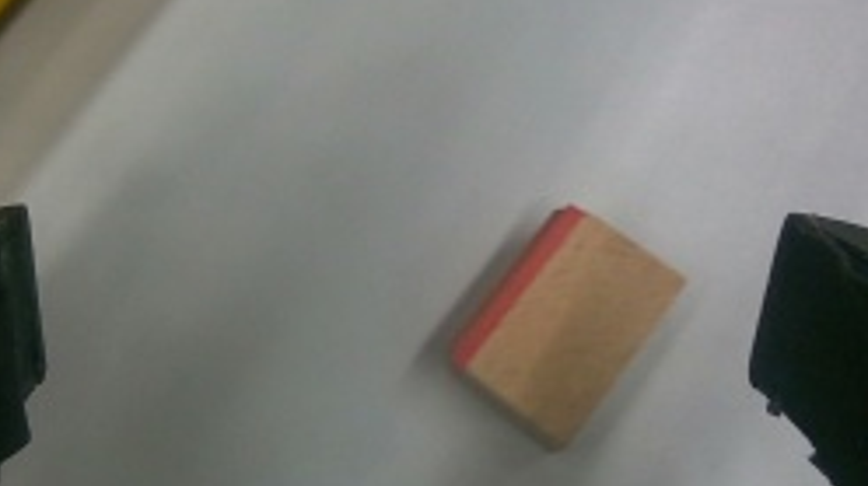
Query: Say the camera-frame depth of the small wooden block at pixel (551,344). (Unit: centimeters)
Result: about 12.6 centimeters
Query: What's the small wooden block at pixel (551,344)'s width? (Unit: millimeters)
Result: about 23 millimeters
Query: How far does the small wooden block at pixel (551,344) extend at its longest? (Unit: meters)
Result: about 0.035 meters
